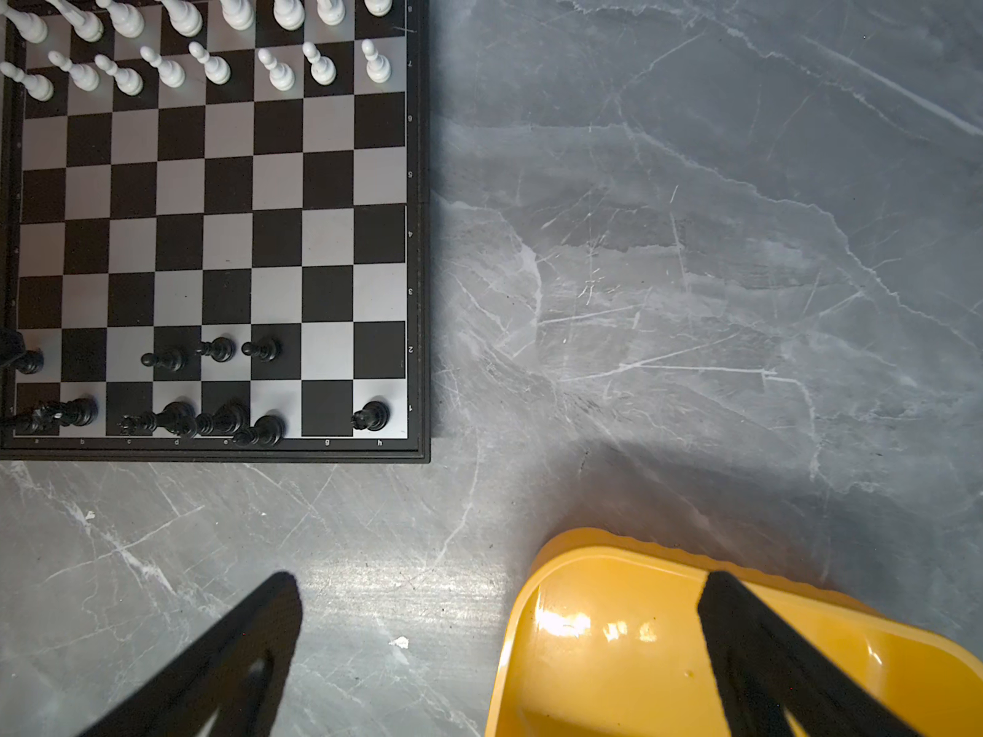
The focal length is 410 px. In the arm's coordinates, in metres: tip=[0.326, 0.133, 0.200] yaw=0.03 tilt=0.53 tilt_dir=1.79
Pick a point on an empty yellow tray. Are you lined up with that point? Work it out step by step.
Empty yellow tray: pixel (648, 670)
Going straight down, the gripper lands at: (525, 450)
Gap right in the image ≈ 0.079 m
Gap up in the image ≈ -0.129 m
Image right, in the arm's axes = (cos(yaw), sin(yaw)) = (cos(0.03), sin(0.03)) = (1.000, 0.030)
Image up, in the arm's axes = (-sin(yaw), cos(yaw)) = (-0.030, 1.000)
Move = gap right × image right + gap up × image up = 0.079 × (1.000, 0.030) + (-0.129) × (-0.030, 1.000) = (0.083, -0.127) m
New position = tip + move = (0.326, 0.133) + (0.083, -0.127) = (0.409, 0.006) m
Length of the move = √(0.083² + (-0.127)²) = 0.152 m
Lined up (within 0.02 m)? 0.152 ≥ 0.02, so no
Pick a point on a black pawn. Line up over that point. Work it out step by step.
Black pawn: pixel (31, 360)
Going straight down, the gripper lands at: (525, 450)
Gap right in the image ≈ -0.344 m
Gap up in the image ≈ 0.057 m
Image right, in the arm's axes = (cos(yaw), sin(yaw)) = (cos(0.03), sin(0.03)) = (1.000, 0.030)
Image up, in the arm's axes = (-sin(yaw), cos(yaw)) = (-0.030, 1.000)
Move = gap right × image right + gap up × image up = -0.344 × (1.000, 0.030) + 0.057 × (-0.030, 1.000) = (-0.346, 0.047) m
New position = tip + move = (0.326, 0.133) + (-0.346, 0.047) = (-0.020, 0.180) m
Length of the move = √((-0.346)² + 0.047²) = 0.349 m
Lined up already (within 0.02 m)? 0.349 ≥ 0.02, so no
